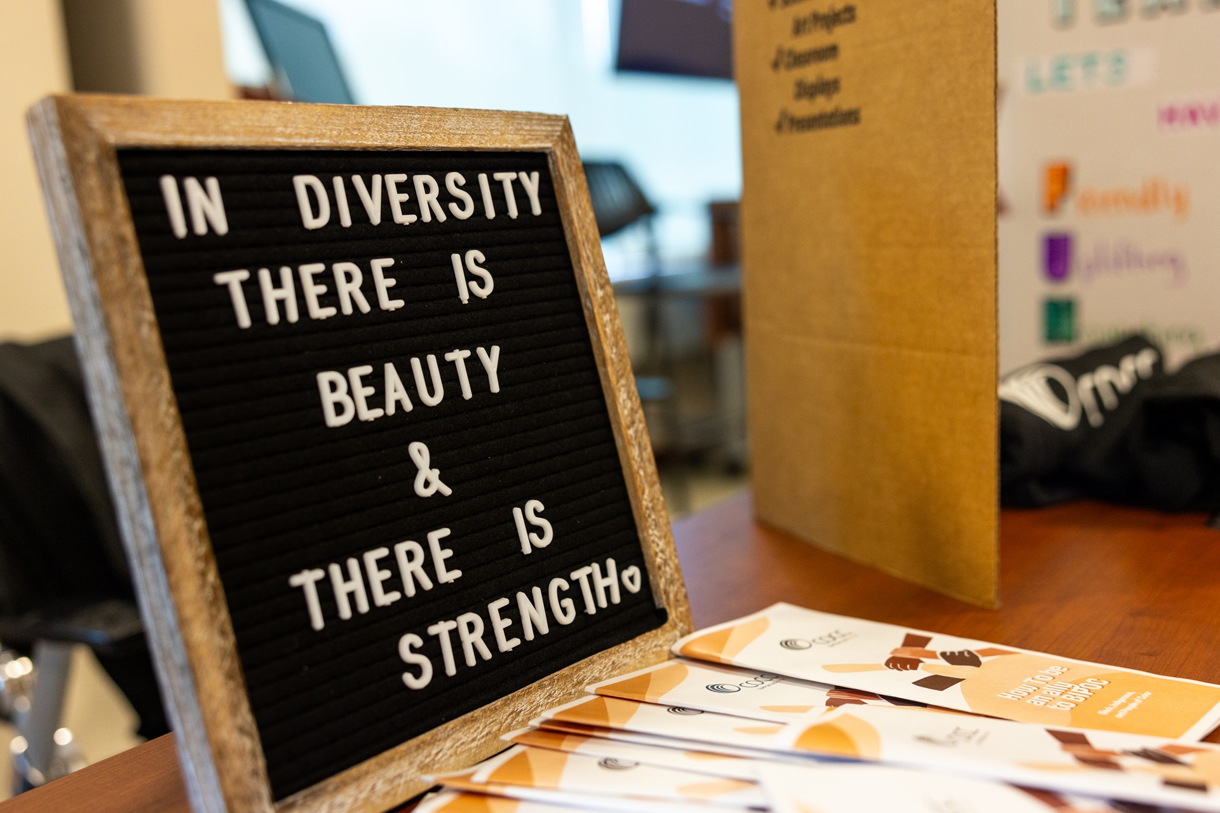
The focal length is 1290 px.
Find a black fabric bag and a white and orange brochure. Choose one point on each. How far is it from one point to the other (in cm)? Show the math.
Black fabric bag: at (1076, 425), depth: about 77.7 cm
White and orange brochure: at (730, 690), depth: about 51.4 cm
Difference across the image: about 25.4 cm
Depth difference = 77.7 - 51.4 = 26.3 cm
Straight-line distance = sqrt(difference across the image^2 + depth difference^2) = sqrt(25.4^2 + 26.3^2) = 36.6 cm
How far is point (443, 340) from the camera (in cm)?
51.4
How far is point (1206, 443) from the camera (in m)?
0.733
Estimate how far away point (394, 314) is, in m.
0.502
